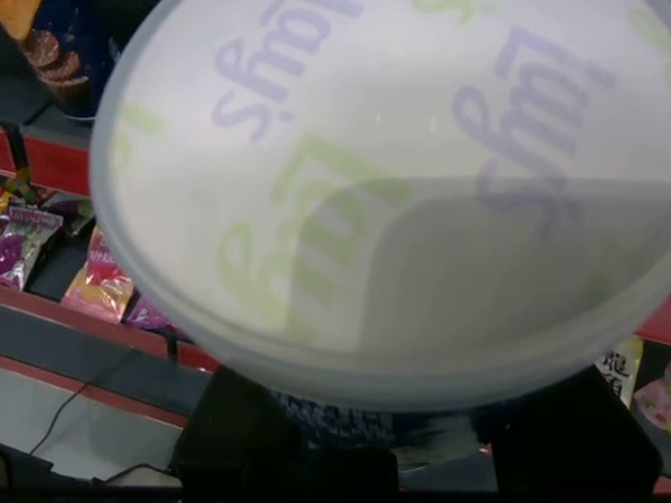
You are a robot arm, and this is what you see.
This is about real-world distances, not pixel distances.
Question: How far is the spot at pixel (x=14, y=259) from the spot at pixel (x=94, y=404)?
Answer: approximately 434 millimetres

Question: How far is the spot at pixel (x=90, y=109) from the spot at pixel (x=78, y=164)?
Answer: approximately 46 millimetres

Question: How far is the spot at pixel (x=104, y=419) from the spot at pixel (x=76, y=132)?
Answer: approximately 870 millimetres

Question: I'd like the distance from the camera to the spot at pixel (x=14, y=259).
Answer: approximately 775 millimetres

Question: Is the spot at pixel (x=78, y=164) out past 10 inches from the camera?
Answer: yes

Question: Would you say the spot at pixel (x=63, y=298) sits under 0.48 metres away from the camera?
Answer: no

